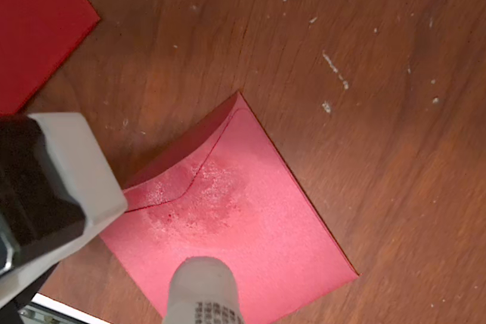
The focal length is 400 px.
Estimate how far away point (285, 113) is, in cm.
18.9
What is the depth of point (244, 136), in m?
0.196
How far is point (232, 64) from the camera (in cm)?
18.6
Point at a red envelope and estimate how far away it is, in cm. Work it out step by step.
Pixel: (219, 200)
Endpoints: (163, 153), (272, 321)
Size in pixels = sqrt((272 - 163)^2 + (321 - 153)^2) = 200 px
True size ≈ 10.5 cm
Depth = focal length * true size / size in pixels = 400 * 10.5 / 200 = 21.0 cm
